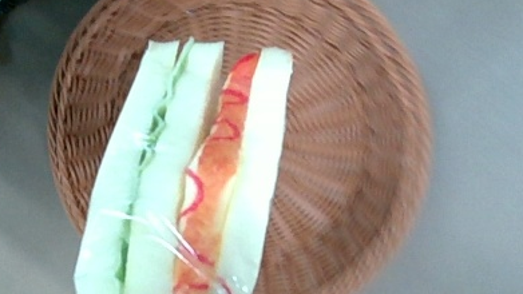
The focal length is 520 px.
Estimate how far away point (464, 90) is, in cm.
39.5
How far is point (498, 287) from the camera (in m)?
0.430
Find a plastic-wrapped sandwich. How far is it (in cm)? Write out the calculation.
Position in the image: (183, 187)
Edge pixels: (83, 239), (256, 275)
Span in the image = √((256 - 83)² + (275 - 239)²) = 177 px
Physical span ≈ 4.7 cm
Distance = focal length × physical span / span in the image = 520 × 4.7 / 177 = 13.8 cm
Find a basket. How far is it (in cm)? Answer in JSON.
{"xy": [353, 174], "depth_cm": 41.8}
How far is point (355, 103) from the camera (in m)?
0.402
